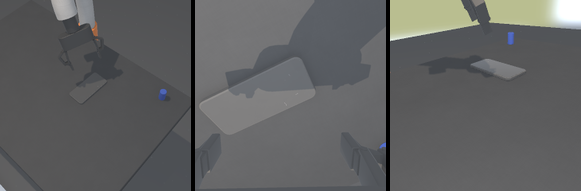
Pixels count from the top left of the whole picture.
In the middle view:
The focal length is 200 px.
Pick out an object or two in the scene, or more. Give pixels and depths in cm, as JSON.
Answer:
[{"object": "phone", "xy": [259, 96], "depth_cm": 27.1}]

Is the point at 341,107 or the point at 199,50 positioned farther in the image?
the point at 341,107

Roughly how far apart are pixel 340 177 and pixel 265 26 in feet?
1.240

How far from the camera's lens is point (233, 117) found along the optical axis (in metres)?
0.285

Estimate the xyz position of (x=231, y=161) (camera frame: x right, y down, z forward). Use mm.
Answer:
(-105, 117, 353)

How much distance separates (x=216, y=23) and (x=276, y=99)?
0.399ft

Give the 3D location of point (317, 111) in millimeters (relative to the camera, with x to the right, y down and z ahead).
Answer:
(43, 25, 320)

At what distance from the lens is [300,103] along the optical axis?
30.4 cm

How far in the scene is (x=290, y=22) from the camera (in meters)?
0.230

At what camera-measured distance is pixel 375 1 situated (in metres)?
0.233

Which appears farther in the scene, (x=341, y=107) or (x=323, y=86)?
(x=341, y=107)

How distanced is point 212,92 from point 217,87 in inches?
0.41

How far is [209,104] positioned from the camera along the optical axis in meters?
0.264

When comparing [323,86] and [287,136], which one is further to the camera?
[287,136]

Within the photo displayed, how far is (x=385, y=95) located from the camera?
1.077 feet

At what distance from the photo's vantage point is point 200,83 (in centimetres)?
25.3

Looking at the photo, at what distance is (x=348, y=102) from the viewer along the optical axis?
1.053ft

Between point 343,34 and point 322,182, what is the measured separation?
1.122 feet
